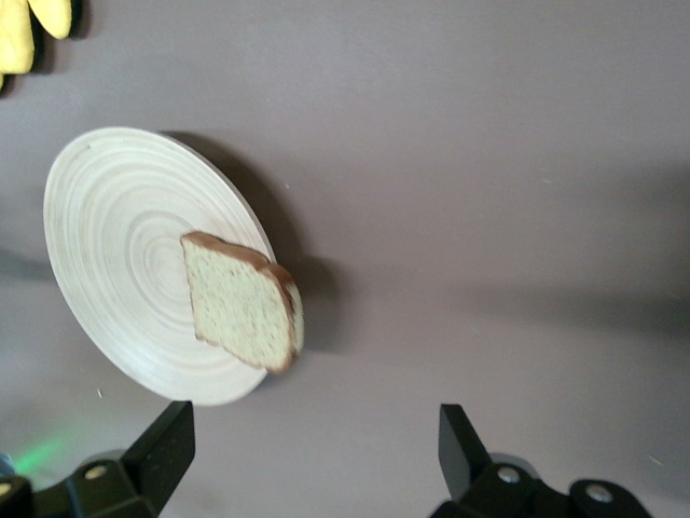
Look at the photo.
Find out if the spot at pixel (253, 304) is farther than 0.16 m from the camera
Yes.
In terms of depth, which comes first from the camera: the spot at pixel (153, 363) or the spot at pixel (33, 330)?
spot at pixel (153, 363)
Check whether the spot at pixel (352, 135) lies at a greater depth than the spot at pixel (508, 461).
No.
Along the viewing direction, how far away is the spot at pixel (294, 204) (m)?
0.377
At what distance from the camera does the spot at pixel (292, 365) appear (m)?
0.444
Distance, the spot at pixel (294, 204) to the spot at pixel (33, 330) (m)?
0.493
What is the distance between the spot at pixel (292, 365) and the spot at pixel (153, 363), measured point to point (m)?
0.174
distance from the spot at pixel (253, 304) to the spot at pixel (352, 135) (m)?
0.167
